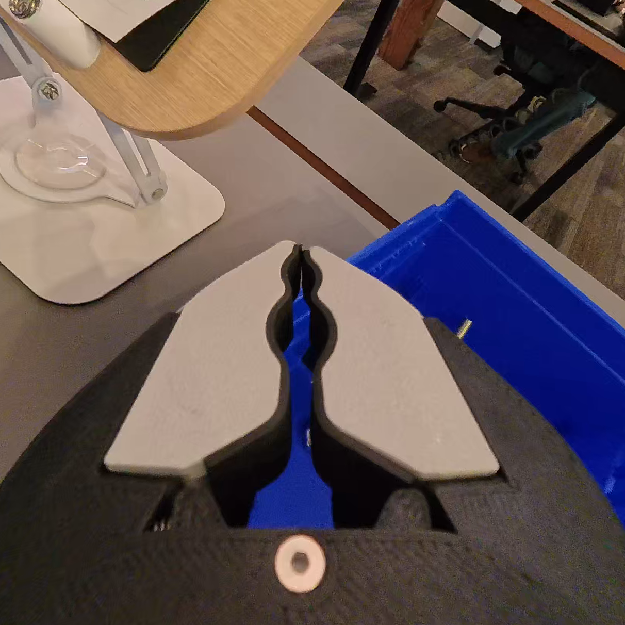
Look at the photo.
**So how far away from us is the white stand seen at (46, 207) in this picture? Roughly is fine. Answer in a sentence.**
From where the picture was taken, the white stand seen at (46, 207) is about 29 cm away.

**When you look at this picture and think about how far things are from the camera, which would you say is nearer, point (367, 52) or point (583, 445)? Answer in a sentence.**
Between point (367, 52) and point (583, 445), the lens is nearest to point (583, 445).

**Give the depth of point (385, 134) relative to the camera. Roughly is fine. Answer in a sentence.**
Seen from the camera, point (385, 134) lies at a depth of 52 cm.

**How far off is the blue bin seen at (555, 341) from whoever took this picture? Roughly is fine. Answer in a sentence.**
The photo places the blue bin seen at (555, 341) at a depth of 31 cm.

